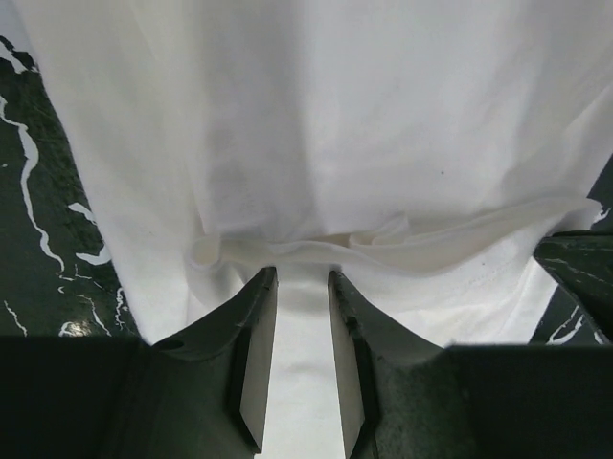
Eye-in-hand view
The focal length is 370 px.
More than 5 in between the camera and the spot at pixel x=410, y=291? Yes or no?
Yes
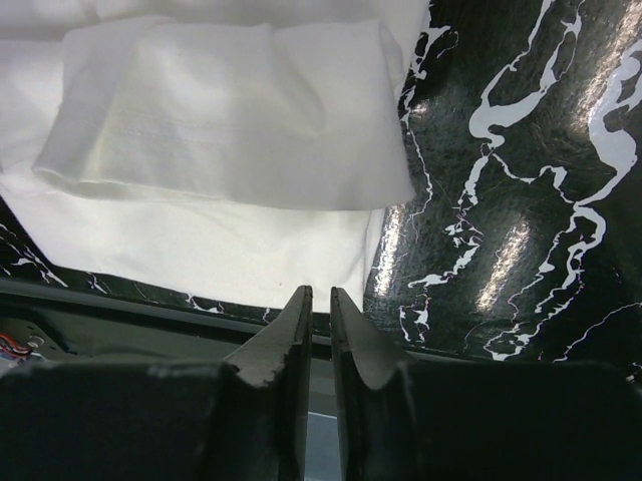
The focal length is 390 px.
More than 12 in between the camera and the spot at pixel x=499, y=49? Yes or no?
No
